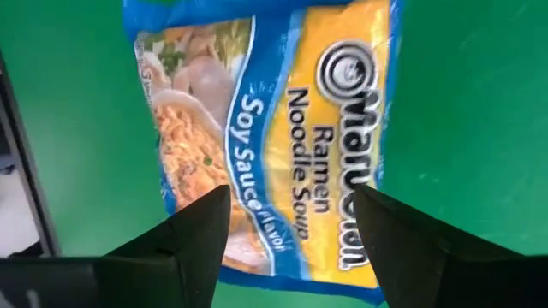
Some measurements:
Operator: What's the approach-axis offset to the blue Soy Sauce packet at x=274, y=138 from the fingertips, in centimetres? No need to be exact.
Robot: 2 centimeters
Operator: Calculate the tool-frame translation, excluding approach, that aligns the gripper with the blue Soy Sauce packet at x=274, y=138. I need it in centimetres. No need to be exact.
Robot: Left: 1 centimeter, up: 2 centimeters
